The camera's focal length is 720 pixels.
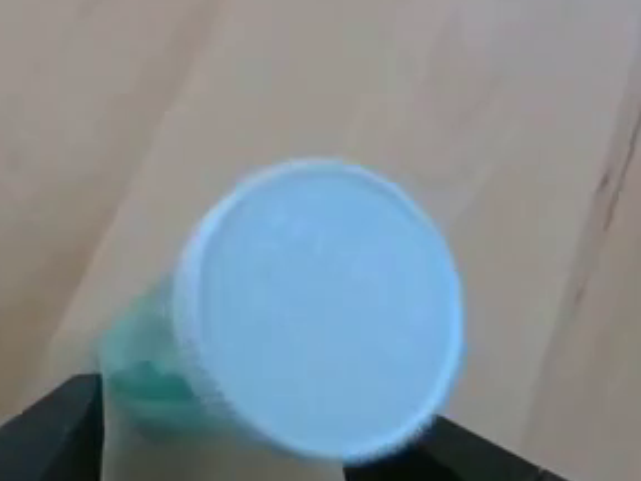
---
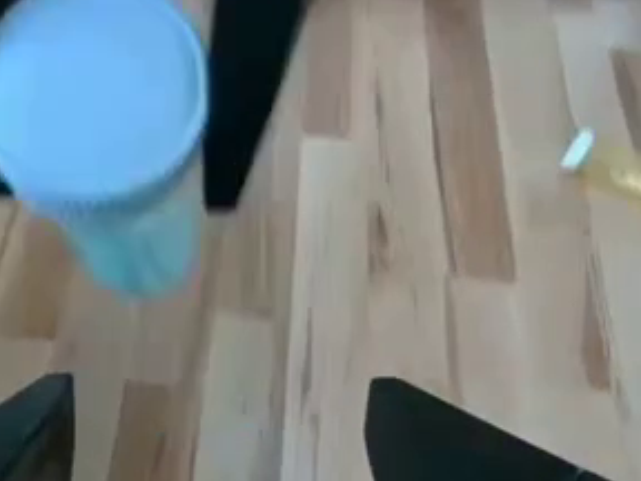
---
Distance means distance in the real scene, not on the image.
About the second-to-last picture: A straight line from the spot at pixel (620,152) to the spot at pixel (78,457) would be 146mm long.
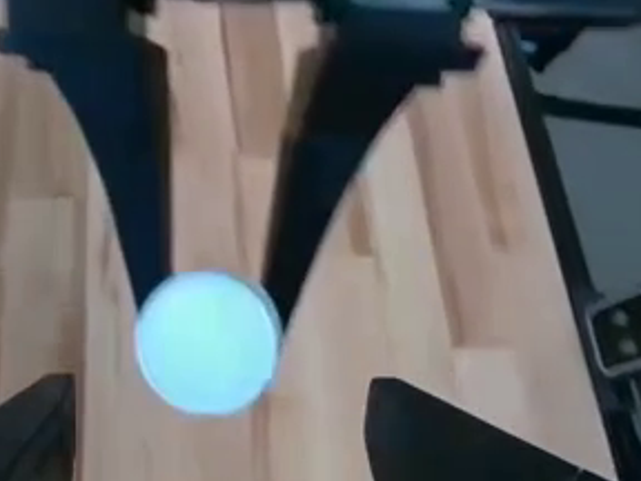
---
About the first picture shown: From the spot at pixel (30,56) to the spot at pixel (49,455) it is 78mm.
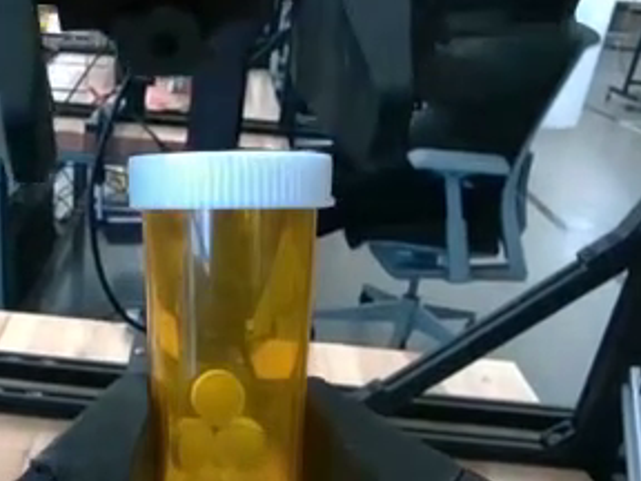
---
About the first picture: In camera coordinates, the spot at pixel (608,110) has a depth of 183mm.
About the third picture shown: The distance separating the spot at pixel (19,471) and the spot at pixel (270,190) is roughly 391mm.
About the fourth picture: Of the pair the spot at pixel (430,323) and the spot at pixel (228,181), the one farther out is the spot at pixel (430,323).
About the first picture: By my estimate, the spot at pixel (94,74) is 127mm from the camera.
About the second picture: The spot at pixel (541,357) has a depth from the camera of 433mm.
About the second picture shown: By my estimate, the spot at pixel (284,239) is 452mm from the camera.
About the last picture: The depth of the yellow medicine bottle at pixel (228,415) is 91mm.
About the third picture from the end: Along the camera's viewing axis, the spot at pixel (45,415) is 83mm out.
